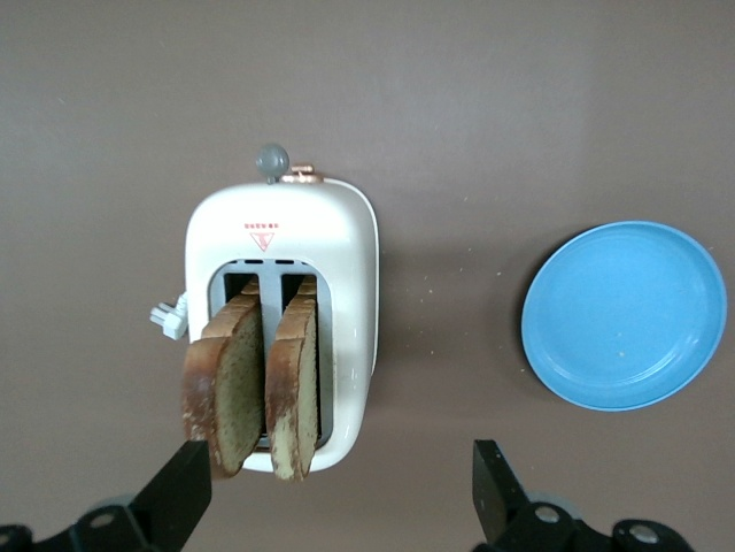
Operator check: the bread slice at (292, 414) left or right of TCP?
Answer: The answer is left.
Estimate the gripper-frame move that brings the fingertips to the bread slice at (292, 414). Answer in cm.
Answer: Shift 3.5 centimetres left, 2.1 centimetres down and 8.7 centimetres forward.
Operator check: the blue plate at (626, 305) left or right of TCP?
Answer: The answer is right.
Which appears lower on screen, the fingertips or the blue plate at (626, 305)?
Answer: In the image, the fingertips appear lower than the blue plate at (626, 305).
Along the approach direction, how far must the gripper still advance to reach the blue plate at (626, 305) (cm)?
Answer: 29.4 centimetres forward.
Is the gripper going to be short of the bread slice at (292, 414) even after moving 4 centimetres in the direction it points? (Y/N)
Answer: Y
